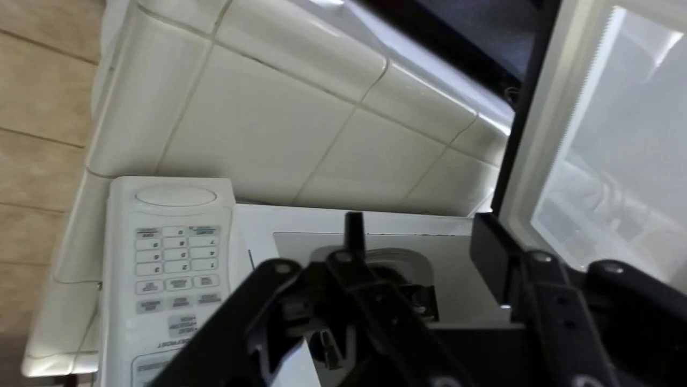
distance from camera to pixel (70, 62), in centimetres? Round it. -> 112 centimetres
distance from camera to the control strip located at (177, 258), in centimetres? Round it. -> 30 centimetres
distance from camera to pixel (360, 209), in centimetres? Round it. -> 53 centimetres
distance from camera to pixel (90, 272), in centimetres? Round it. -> 43 centimetres
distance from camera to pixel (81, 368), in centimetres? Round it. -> 54 centimetres
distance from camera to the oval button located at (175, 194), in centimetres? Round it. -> 34 centimetres
